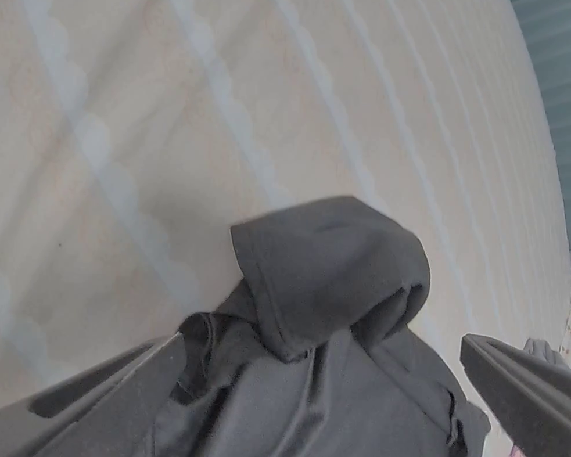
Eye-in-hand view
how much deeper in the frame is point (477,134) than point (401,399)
Approx. 10.8cm.

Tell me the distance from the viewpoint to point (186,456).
Approx. 14.0cm.

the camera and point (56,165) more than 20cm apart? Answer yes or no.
No.

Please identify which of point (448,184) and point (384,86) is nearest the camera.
Point (384,86).

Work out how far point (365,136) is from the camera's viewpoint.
Approx. 22.4cm.

